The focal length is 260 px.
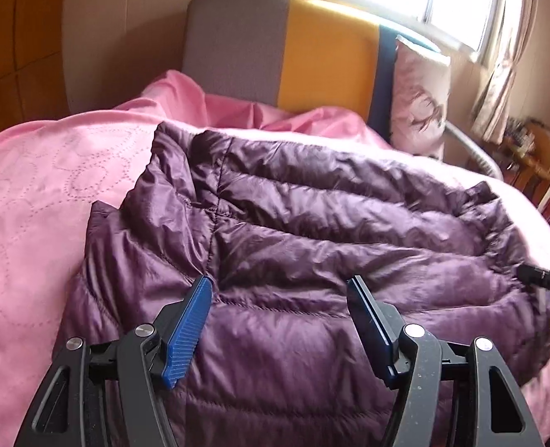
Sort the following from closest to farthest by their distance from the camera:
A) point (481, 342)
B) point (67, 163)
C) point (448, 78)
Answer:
point (481, 342) → point (67, 163) → point (448, 78)

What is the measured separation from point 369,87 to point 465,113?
987 mm

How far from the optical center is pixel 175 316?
0.085 meters

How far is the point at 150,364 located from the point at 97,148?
38.9cm

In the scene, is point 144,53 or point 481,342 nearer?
point 481,342

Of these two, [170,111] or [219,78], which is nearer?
[170,111]

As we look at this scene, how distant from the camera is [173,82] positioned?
0.713m

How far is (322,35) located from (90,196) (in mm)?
966

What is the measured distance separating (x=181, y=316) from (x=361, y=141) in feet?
2.909

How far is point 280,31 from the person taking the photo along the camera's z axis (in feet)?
2.517

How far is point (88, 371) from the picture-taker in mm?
57

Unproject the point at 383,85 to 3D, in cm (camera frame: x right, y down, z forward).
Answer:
(45.3, -57.5, 89.4)

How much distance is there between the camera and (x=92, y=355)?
6.3cm

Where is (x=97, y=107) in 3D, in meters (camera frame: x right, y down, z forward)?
(-0.981, -0.627, 1.054)

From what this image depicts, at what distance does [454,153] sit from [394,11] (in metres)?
1.073

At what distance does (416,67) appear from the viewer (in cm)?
77.5

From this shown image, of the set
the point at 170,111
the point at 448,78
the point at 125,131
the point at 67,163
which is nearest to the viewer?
the point at 67,163

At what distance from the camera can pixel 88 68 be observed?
2.955ft

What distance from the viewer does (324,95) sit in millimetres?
912

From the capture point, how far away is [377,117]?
3.162 feet

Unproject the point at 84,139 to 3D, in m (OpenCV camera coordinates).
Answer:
(-0.332, -0.142, 0.337)

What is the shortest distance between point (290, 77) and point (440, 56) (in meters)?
0.725

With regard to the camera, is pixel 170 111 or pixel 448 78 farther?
pixel 448 78
